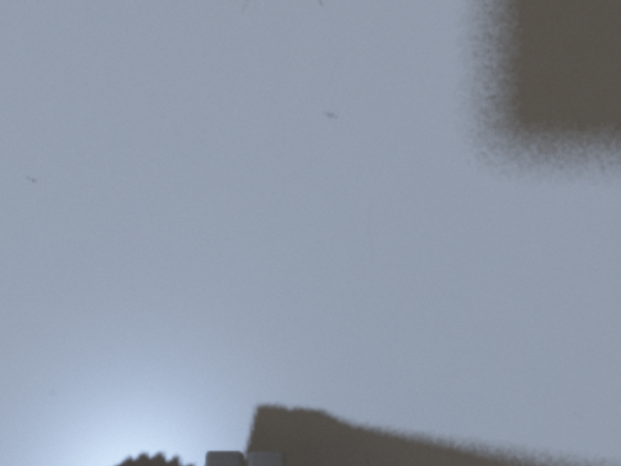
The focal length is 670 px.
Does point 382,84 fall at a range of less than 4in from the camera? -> No
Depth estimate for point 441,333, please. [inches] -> Approximately 5.3in
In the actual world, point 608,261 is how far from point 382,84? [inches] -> Approximately 2.2in
